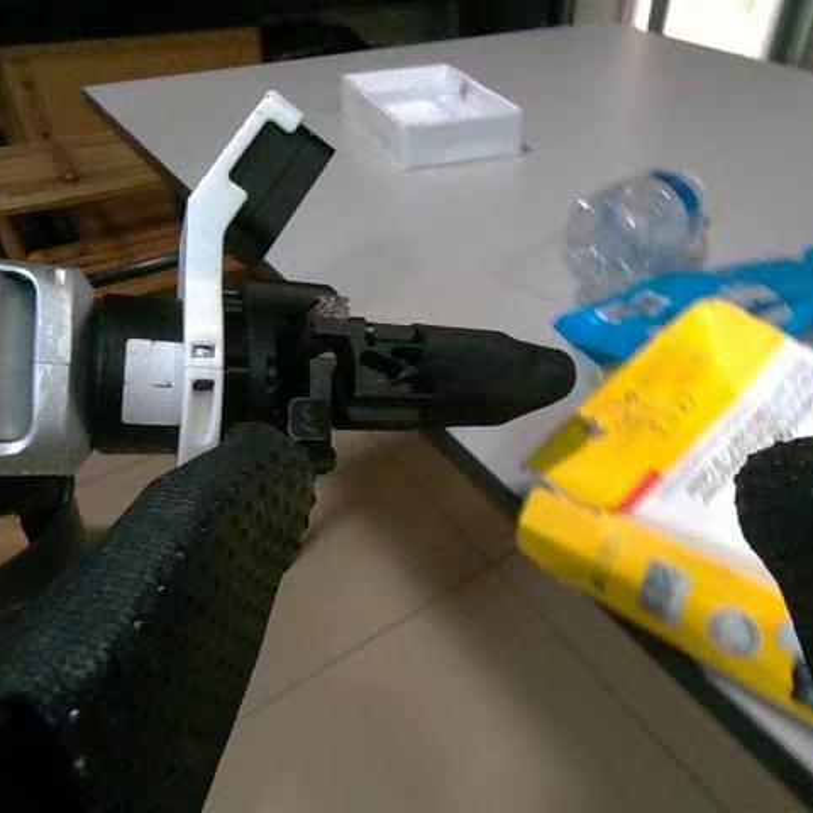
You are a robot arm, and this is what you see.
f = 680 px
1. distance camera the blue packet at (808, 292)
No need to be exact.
Its depth is about 32 centimetres.
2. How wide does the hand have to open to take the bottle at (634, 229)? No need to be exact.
Probably around 5 centimetres.
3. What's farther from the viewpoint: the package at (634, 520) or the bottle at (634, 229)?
Looks like the bottle.
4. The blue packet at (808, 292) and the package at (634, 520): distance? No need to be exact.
Close to 18 centimetres.
